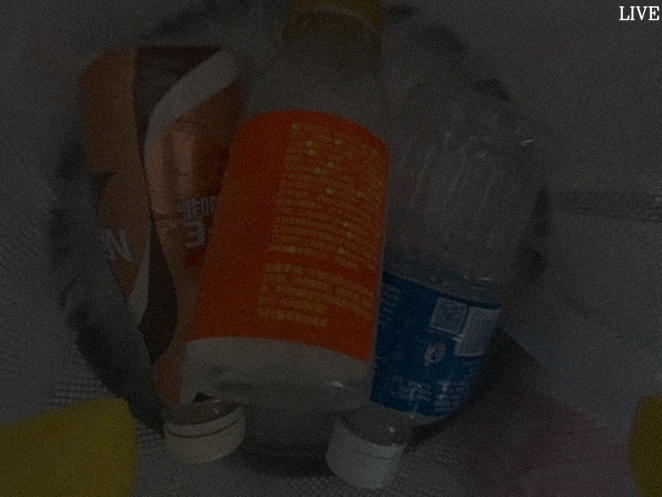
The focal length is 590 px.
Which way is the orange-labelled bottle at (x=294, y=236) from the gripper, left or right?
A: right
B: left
B
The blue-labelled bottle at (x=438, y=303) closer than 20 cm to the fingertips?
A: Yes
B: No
A
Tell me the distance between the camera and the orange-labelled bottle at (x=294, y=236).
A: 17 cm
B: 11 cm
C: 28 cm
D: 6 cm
A
